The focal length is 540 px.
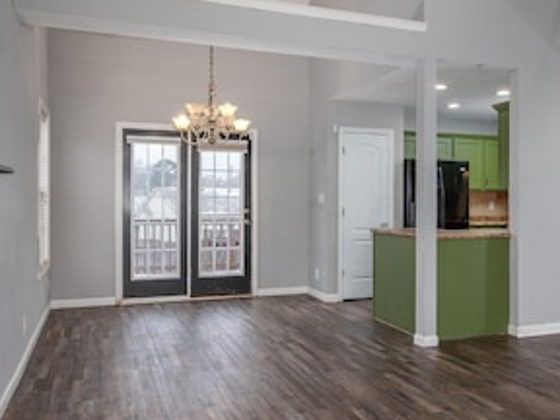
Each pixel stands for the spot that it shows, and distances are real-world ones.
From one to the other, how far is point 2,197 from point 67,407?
1287 mm

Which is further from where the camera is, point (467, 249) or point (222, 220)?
point (222, 220)

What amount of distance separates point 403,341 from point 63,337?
3.06 meters

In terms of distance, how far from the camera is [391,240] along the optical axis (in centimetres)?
519

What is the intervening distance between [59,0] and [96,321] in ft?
10.8

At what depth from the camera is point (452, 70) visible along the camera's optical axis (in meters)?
4.83

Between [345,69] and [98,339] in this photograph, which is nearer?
[98,339]

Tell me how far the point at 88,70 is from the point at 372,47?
3775 mm

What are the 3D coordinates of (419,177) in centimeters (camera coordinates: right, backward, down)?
(118, -444, -27)

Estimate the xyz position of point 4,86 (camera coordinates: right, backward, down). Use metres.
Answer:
(-1.63, -3.45, -0.74)

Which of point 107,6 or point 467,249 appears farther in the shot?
point 467,249

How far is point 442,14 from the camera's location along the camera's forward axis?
4.43 m

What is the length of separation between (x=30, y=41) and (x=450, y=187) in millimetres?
5051

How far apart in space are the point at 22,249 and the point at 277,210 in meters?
3.65

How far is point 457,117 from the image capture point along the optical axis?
8.12 m

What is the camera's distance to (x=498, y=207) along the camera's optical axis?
347 inches

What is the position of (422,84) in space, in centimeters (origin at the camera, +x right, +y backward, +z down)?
(121, -444, -105)

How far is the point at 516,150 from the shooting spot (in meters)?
4.64

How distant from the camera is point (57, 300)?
6.53m

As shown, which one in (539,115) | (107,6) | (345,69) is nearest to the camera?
(107,6)

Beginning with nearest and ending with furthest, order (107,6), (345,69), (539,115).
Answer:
1. (107,6)
2. (539,115)
3. (345,69)

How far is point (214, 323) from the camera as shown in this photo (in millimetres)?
5541

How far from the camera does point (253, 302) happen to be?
6669 millimetres
